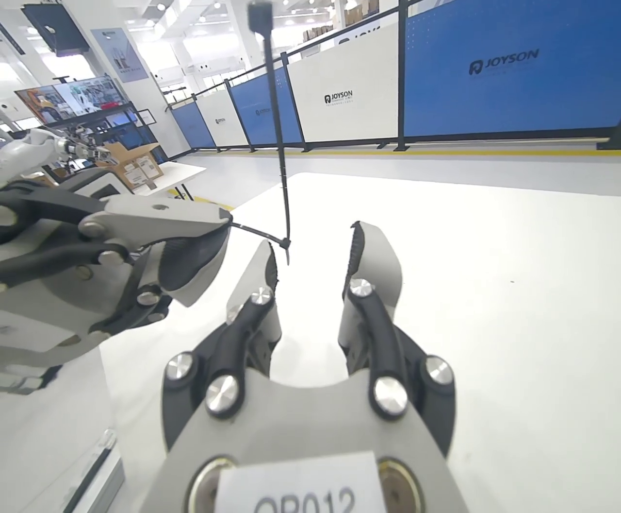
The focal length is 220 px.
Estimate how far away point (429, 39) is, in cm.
169.8
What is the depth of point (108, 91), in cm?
329.9
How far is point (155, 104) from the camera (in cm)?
394.0
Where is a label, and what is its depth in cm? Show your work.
Pixel: (343, 483)
Endpoints: (219, 482), (379, 482)
Size in the image = 379 - 219 = 160 px
True size ≈ 3.3 cm
Distance from the camera = focal length * true size / size in the image = 220 * 3.3 / 160 = 4.5 cm
